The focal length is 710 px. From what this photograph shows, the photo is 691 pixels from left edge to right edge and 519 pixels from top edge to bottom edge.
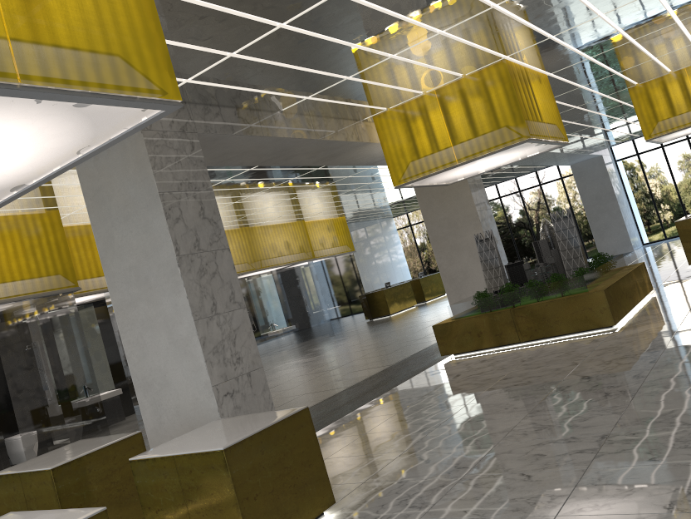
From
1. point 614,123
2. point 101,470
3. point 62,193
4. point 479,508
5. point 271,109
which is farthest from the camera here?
point 614,123

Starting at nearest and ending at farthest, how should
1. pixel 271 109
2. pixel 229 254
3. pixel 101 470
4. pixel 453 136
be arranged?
pixel 101 470
pixel 229 254
pixel 271 109
pixel 453 136

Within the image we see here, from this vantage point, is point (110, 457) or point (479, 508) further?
point (110, 457)

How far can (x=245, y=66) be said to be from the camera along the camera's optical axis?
35.5 ft

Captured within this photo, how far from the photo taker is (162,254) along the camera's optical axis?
1045cm

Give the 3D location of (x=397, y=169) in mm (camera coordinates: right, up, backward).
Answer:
(1135, 2079, -17134)

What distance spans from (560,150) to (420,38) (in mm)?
23134

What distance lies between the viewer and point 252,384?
11.1 meters

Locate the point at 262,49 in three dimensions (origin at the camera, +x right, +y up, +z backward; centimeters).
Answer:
(-119, 306, -1039)

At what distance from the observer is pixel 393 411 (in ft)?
41.4

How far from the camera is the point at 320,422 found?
43.2 ft

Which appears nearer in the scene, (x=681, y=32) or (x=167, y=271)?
(x=167, y=271)

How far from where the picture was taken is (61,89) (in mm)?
4791

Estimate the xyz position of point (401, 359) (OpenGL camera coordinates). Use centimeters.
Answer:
(139, -264, -1954)

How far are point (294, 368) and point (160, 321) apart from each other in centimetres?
1432

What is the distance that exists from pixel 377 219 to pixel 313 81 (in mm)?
36338

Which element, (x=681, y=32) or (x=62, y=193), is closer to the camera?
(x=62, y=193)

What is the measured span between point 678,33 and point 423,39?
9.12 metres

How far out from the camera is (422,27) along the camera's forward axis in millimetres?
11933

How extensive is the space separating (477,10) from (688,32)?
9.70 metres

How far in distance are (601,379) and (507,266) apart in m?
9.09

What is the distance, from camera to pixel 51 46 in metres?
4.78

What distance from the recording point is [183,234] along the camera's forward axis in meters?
10.6
